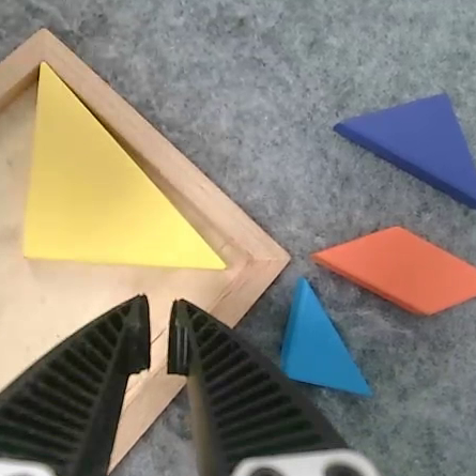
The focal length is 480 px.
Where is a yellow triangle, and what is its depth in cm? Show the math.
Pixel: (97, 193)
Edges: (28, 258), (136, 162)
Size in pixels = √((136 - 28)² + (258 - 162)²) = 144 px
Actual size ≈ 4.8 cm
Depth = focal length × actual size / size in pixels = 480 × 4.8 / 144 = 16.0 cm
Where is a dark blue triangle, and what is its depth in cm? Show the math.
Pixel: (418, 141)
Edges: (407, 173), (449, 98)
Size in pixels = √((449 - 407)² + (173 - 98)²) = 86 px
Actual size ≈ 3.4 cm
Depth = focal length × actual size / size in pixels = 480 × 3.4 / 86 = 19.0 cm
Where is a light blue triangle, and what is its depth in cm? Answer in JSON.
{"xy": [317, 343], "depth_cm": 16.8}
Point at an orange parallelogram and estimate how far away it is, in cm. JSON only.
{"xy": [408, 271], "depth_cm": 17.7}
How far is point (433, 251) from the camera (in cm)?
17.9
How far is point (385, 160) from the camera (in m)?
0.193
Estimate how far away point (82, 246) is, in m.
0.161
